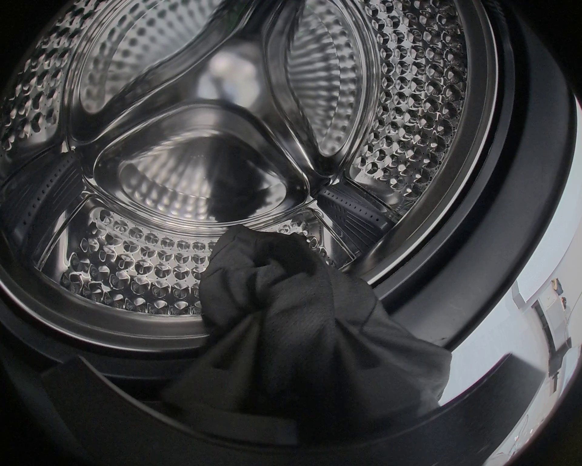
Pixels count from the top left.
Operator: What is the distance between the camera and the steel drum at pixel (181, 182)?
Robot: 8.7 in
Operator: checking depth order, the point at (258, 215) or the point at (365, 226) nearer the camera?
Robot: the point at (365, 226)
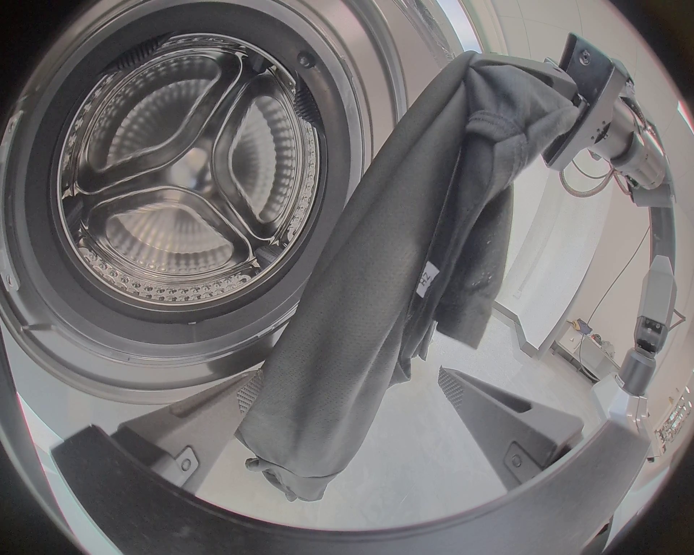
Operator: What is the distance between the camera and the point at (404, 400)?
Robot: 21.5 in
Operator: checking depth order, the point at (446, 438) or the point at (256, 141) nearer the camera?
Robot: the point at (256, 141)
